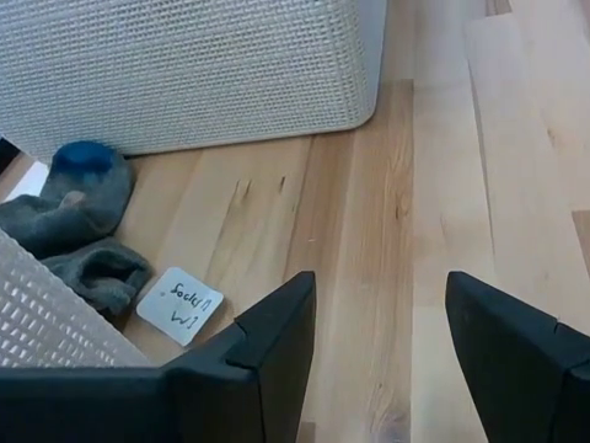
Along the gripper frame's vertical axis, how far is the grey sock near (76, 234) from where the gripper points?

Down 4.3 cm

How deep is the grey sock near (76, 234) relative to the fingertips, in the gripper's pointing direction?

15.6 cm

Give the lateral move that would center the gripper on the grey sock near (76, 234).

Left 19.5 cm

